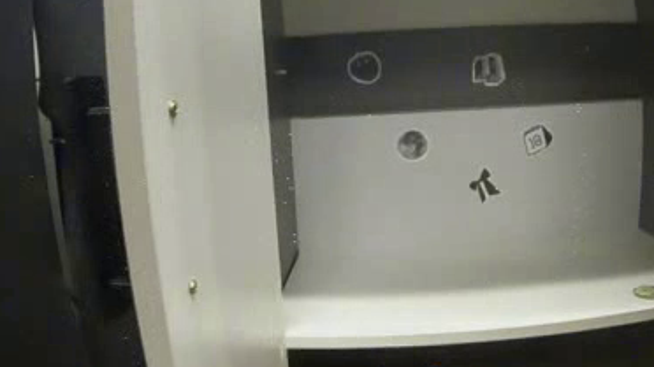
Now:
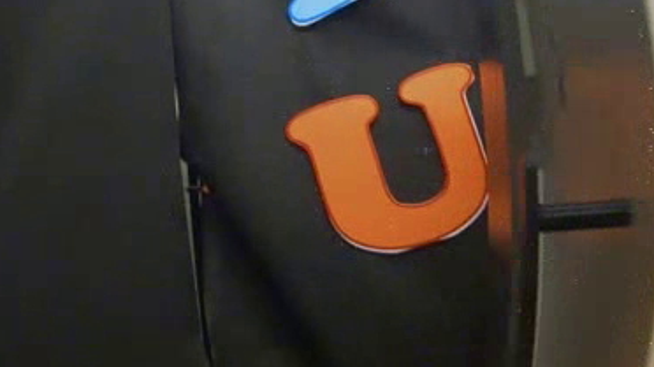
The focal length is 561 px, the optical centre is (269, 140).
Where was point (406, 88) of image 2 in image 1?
hidden
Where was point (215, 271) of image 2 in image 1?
[74, 215]
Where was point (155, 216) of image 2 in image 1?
[18, 165]
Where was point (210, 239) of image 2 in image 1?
[68, 186]
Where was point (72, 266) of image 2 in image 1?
out of view
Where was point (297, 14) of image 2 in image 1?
out of view
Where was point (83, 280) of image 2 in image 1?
out of view
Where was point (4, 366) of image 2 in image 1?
out of view
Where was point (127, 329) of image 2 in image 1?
out of view
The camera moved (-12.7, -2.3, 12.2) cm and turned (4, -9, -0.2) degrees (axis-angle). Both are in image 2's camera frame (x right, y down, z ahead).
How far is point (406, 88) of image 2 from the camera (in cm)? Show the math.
In image 1: hidden, so can't triangulate
Estimated depth: about 90.5 cm
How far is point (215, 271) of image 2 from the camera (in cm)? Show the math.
In image 1: (74, 215)
Lens distortion: too large to triangulate
Estimated depth: about 102.3 cm
